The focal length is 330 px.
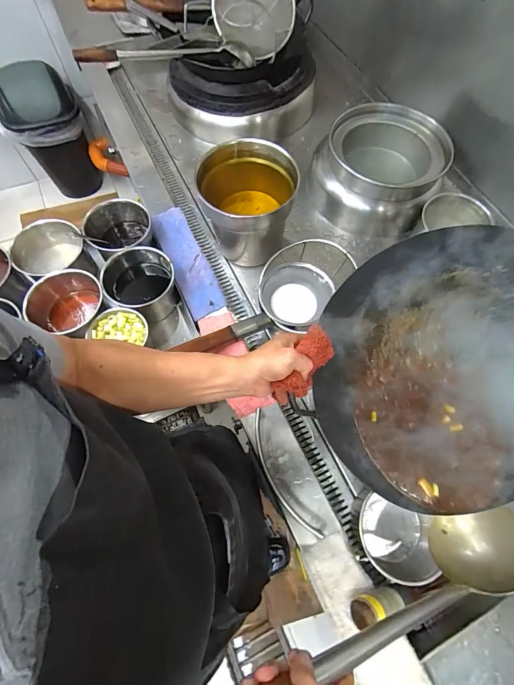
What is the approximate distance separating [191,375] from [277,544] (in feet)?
3.550

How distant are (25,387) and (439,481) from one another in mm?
560

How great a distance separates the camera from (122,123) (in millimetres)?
1042

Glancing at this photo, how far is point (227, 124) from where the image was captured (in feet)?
3.437

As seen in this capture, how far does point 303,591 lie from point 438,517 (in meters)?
0.816

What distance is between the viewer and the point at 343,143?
101.1 centimetres

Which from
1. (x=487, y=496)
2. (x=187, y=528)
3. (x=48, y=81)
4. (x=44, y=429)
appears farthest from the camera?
(x=48, y=81)

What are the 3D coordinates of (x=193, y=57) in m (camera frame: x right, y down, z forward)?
(-0.186, -0.834, 0.949)

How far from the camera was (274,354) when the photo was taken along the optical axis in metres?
0.428

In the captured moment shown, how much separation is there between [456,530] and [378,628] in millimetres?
273

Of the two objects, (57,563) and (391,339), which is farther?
(391,339)

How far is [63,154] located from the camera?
160.2cm

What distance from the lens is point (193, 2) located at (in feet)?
3.499

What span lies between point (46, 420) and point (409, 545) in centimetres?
69.9

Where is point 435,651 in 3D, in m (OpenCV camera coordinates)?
(0.292, 0.505, 0.531)

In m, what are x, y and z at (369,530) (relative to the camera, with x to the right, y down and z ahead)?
(0.232, 0.387, 0.669)

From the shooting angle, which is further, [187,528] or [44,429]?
[187,528]

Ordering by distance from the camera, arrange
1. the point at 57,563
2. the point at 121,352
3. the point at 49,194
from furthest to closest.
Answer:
1. the point at 49,194
2. the point at 121,352
3. the point at 57,563

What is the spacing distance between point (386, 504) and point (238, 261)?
683 millimetres

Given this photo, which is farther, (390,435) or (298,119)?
(298,119)

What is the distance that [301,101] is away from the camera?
3.697ft

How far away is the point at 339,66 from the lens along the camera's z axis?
1.221 metres

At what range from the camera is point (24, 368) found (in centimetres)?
21.7
